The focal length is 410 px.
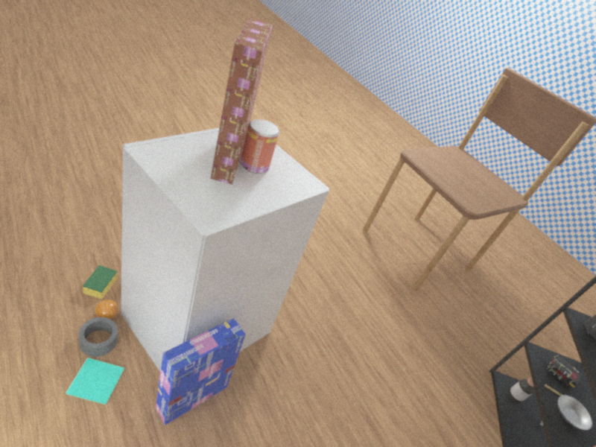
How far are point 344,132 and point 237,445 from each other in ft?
6.96

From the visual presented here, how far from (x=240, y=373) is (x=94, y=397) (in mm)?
407

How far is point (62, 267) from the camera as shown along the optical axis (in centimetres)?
137.7

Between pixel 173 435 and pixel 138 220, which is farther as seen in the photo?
pixel 173 435

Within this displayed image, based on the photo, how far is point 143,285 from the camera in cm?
108.9

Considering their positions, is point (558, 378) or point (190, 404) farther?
point (558, 378)

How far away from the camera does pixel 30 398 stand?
41.73 inches

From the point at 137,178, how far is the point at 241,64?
1.171ft

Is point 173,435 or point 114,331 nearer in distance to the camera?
point 173,435

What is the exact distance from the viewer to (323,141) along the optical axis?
8.508ft

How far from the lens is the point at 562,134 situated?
61.55 inches

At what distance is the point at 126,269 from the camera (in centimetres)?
114.7

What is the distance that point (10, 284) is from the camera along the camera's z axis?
4.197 feet

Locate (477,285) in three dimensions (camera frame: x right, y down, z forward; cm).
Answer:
(86.0, 29.7, 194.2)

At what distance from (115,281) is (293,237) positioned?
722 millimetres

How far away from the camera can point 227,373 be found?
3.784ft

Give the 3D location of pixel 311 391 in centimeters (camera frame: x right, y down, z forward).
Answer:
(4.2, 53.6, 129.6)
